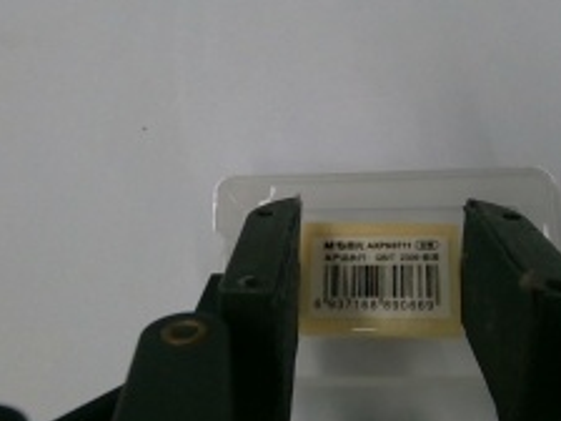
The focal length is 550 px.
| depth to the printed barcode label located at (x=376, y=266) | 9 centimetres |
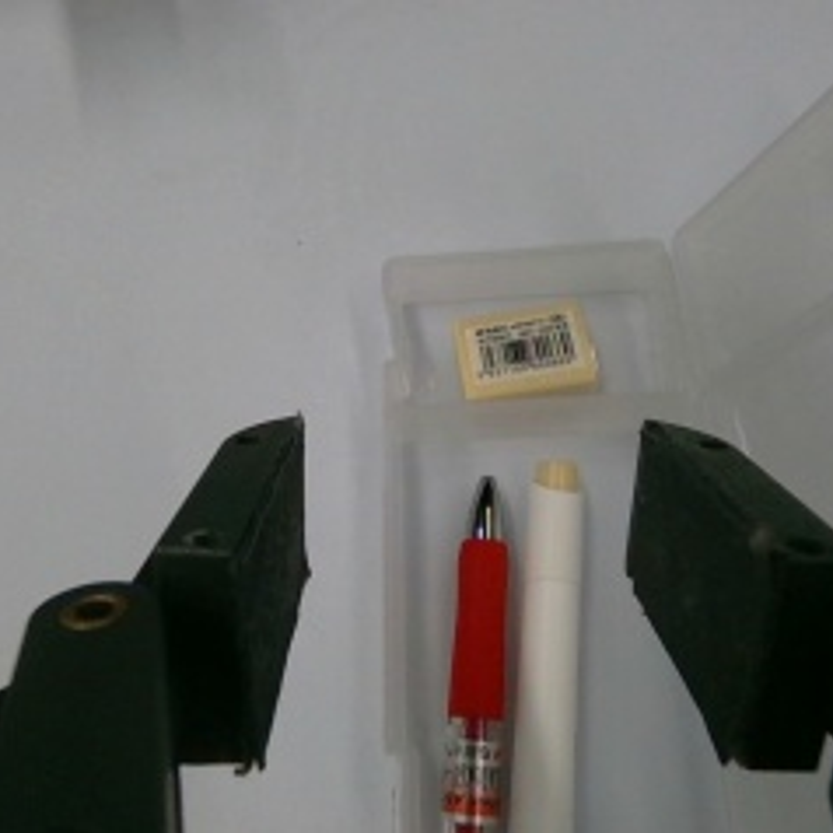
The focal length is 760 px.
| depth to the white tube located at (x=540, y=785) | 16 centimetres |
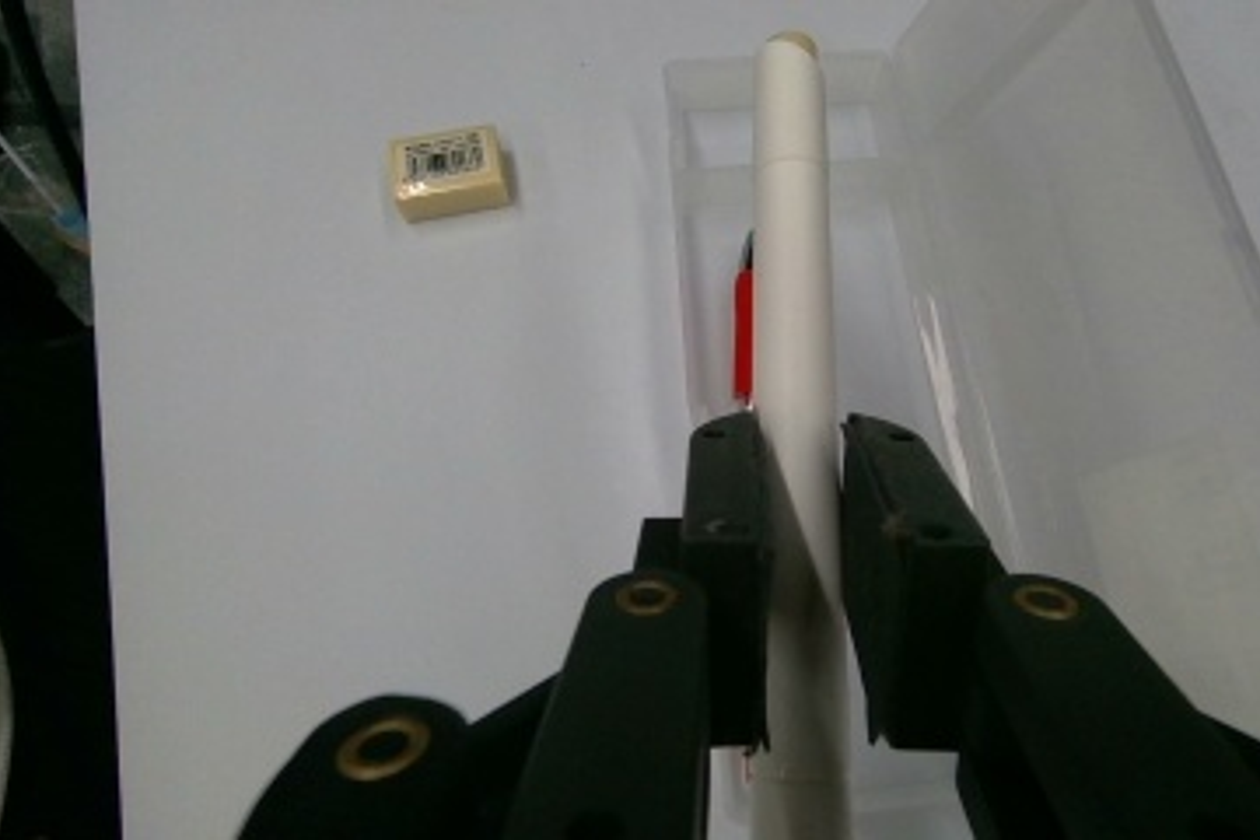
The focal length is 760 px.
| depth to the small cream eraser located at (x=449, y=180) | 22 centimetres |
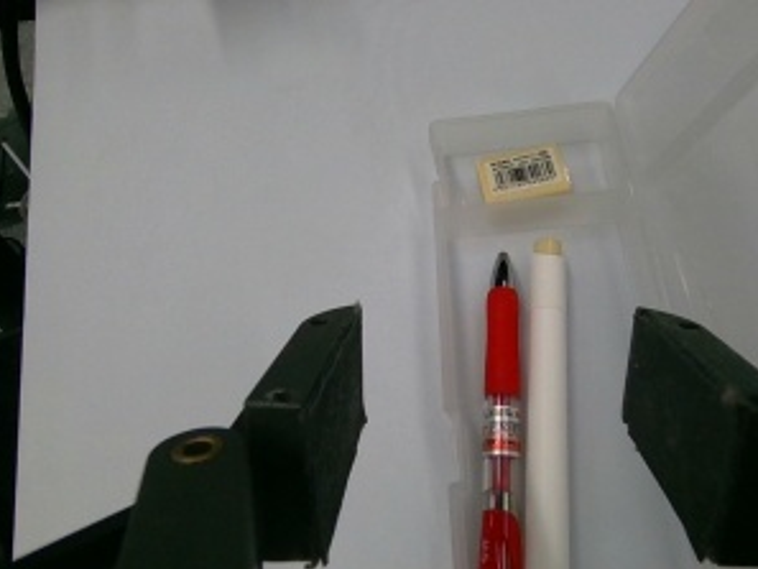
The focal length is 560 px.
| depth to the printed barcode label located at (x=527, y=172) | 21 centimetres |
